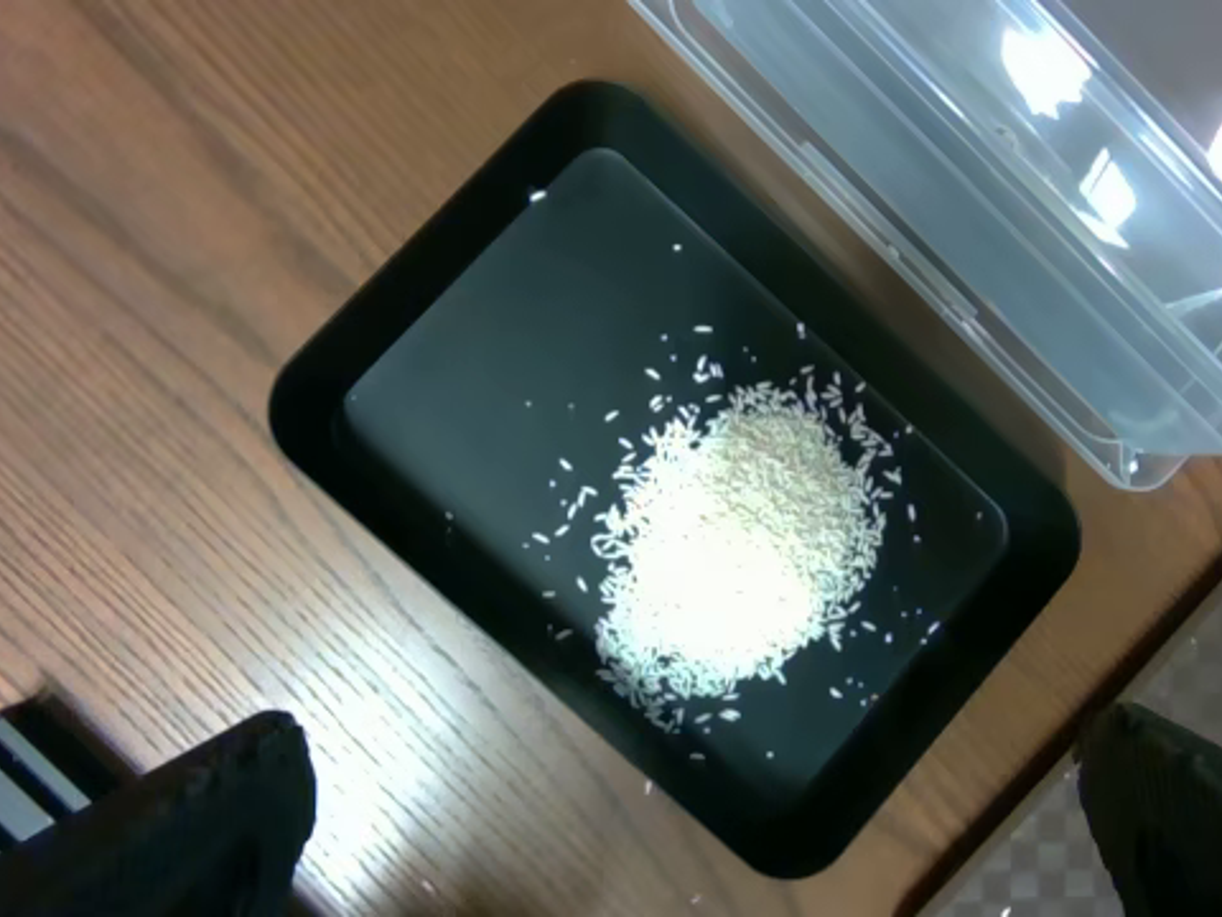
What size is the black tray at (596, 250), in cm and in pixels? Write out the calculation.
Real span: about 29.5 cm
Edge pixels: (417, 235), (954, 713)
Span in the image = sqrt((954 - 417)^2 + (713 - 235)^2) = 719 px
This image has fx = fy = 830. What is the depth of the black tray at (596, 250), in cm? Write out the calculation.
Distance from the camera = focal length * real span / span in the image = 830 * 29.5 / 719 = 34.1 cm
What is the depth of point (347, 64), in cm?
34.3
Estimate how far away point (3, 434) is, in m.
0.32
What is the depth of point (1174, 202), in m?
0.37
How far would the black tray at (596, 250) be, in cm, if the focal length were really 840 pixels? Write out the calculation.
Distance from the camera = focal length * real span / span in the image = 840 * 29.5 / 719 = 34.5 cm
